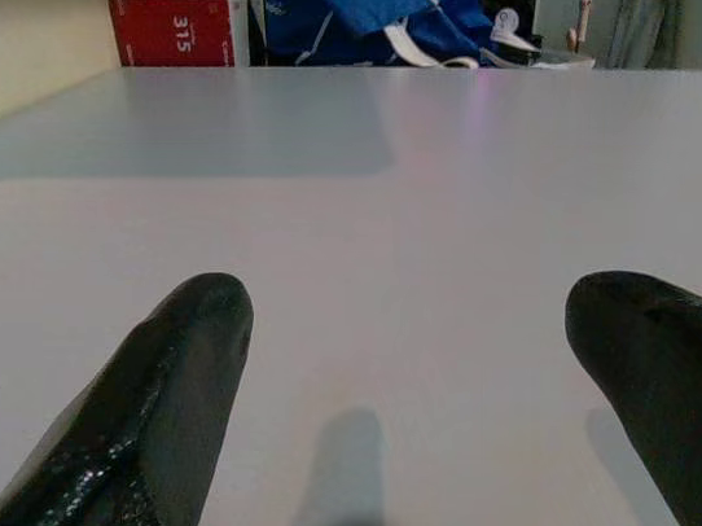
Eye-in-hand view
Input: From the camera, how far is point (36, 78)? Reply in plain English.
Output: Its depth is about 0.528 meters.
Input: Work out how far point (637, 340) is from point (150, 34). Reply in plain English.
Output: Looks like 0.767 meters.
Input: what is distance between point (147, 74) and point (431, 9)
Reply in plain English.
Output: The distance is about 0.440 meters.
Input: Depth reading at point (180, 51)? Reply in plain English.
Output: About 0.719 meters from the camera.
